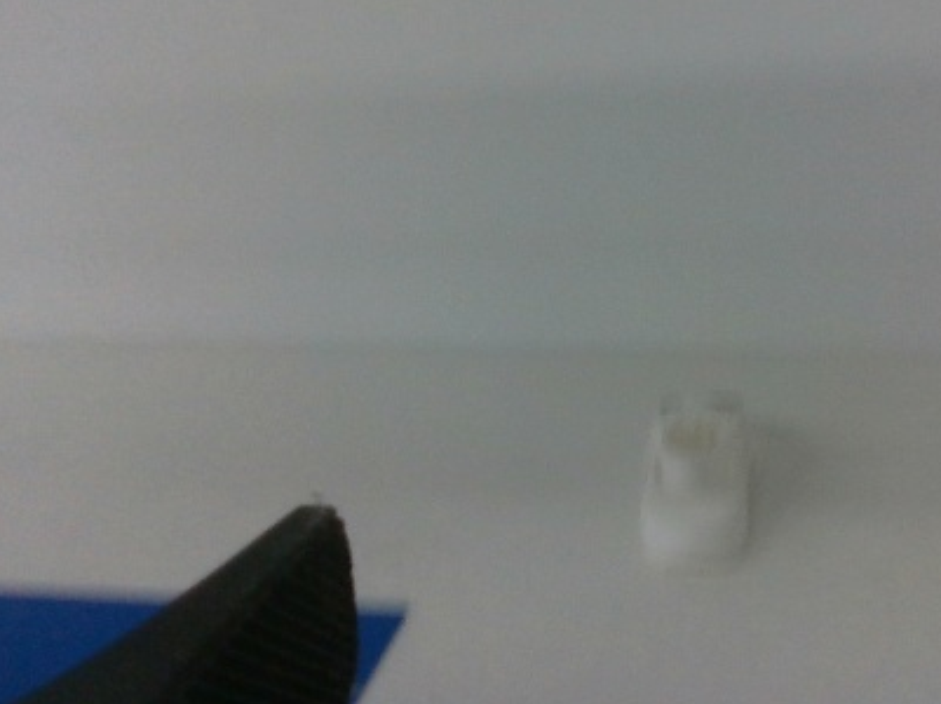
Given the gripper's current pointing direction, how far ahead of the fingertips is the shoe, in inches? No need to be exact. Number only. 13
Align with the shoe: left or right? right
